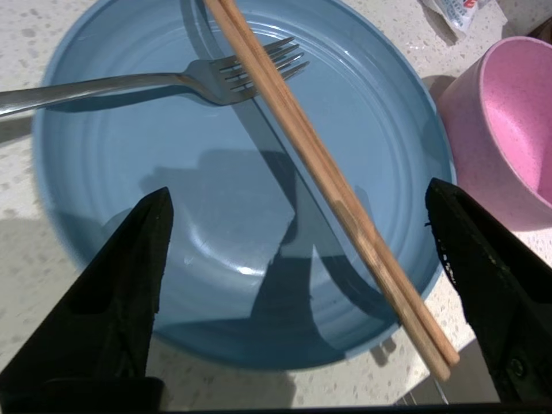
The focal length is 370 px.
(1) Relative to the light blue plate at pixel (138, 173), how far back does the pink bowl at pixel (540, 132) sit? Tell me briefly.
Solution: Just about 8.4 cm.
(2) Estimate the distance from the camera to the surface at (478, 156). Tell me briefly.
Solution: Close to 20.1 cm.
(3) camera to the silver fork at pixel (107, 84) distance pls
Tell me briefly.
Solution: Close to 16.3 cm.
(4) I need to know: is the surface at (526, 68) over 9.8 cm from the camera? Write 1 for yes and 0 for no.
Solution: 1
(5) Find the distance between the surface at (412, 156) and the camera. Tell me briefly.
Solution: About 21.8 cm from the camera.
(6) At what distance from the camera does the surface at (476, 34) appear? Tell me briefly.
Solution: 29.6 cm or so.
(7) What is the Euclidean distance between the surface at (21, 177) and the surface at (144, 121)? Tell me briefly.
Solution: Close to 6.0 cm.
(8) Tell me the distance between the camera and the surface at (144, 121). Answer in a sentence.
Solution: That's 18.4 cm.
